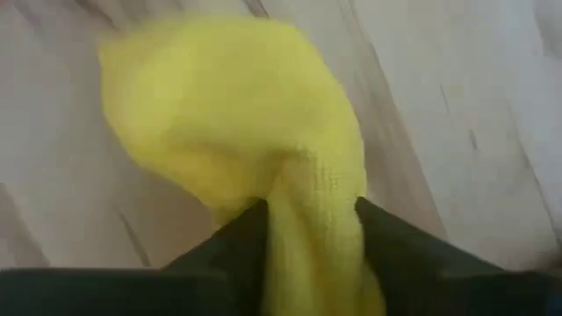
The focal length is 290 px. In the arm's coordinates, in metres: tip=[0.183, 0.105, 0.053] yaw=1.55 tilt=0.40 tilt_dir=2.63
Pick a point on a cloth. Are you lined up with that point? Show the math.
Cloth: pixel (227, 114)
Going straight down, the gripper lands at: (310, 207)
Gap right in the image: about -0.031 m
Gap up in the image: about 0.035 m
Image right, in the arm's axes = (cos(yaw), sin(yaw)) = (cos(1.55), sin(1.55)) = (0.021, 1.000)
Image up, in the arm's axes = (-sin(yaw), cos(yaw)) = (-1.000, 0.021)
Move = gap right * image right + gap up * image up = -0.031 * (0.021, 1.000) + 0.035 * (-1.000, 0.021) = (-0.036, -0.030) m
Target = tip + move = (0.183, 0.105) + (-0.036, -0.030) = (0.147, 0.075) m
Distance to move = sqrt((-0.036)^2 + (-0.030)^2) = 0.047 m
Lined up (within 0.02 m)? 0.047 >= 0.02, so no
